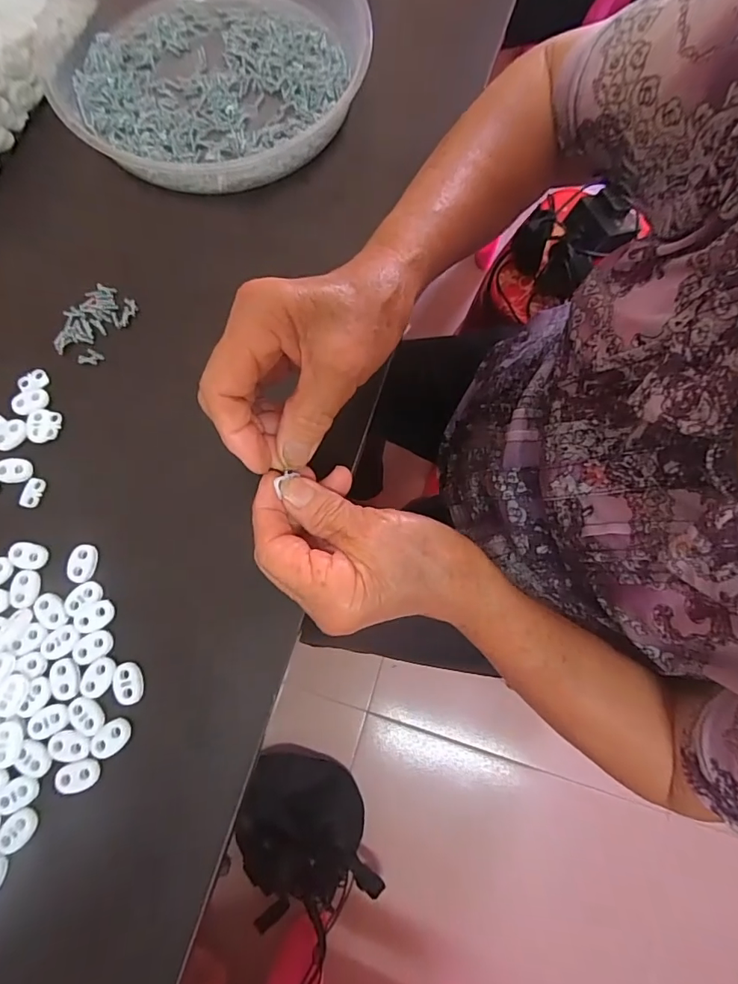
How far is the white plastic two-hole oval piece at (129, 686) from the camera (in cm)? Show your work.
Opposite edges: (127, 661), (127, 706)
True size ≈ 2.5 cm
Apparent size = 706 - 661 = 45 px
Focal length ≈ 480 px
Distance from the camera = focal length · true size / apparent size = 480 · 2.5 / 45 = 26.7 cm
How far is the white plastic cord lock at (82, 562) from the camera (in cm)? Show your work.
Opposite edges: (82, 544), (82, 583)
True size ≈ 2.4 cm
Apparent size = 583 - 544 = 39 px
Distance from the camera = focal length · true size / apparent size = 480 · 2.4 / 39 = 29.5 cm
